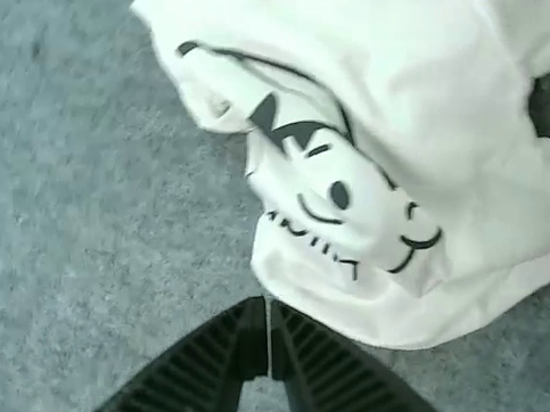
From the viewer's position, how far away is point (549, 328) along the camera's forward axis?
0.737 feet

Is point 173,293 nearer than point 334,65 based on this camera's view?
No

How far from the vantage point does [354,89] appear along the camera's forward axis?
0.201 m

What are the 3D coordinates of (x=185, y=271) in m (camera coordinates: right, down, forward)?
(-0.046, 0.033, 0.263)

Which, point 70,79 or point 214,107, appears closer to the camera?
point 214,107

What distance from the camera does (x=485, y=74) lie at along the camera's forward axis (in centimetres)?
19.9

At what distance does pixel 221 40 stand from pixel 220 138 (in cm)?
6.1

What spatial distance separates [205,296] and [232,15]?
0.134 m

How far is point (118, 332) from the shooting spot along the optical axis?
27.2 centimetres

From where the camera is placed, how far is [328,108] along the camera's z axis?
204 millimetres

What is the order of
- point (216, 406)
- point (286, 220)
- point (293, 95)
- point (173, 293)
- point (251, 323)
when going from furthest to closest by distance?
point (173, 293) > point (286, 220) > point (293, 95) > point (251, 323) > point (216, 406)

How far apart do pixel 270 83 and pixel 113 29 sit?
4.42 inches

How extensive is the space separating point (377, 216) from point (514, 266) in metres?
0.083

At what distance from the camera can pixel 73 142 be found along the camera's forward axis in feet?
0.904

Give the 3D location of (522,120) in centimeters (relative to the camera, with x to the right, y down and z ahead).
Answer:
(9.8, -3.4, 20.2)

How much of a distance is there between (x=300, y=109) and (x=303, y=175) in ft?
0.080

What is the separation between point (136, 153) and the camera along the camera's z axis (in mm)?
268

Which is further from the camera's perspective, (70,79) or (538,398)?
(70,79)

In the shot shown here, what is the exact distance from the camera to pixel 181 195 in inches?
10.34

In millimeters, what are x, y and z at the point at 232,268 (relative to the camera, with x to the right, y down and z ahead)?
(-21, 31, 257)

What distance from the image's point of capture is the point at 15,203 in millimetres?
284

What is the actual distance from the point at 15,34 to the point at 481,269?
26.0cm

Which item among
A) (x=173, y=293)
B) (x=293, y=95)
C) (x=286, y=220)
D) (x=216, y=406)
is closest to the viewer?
(x=216, y=406)
